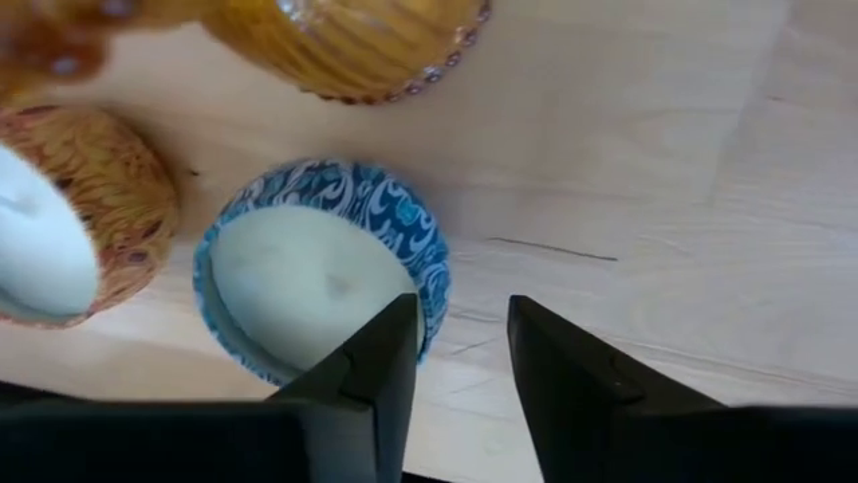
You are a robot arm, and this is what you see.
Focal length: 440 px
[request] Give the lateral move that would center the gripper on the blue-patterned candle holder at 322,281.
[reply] left: 38 millimetres
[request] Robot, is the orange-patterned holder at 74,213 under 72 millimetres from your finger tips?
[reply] nope
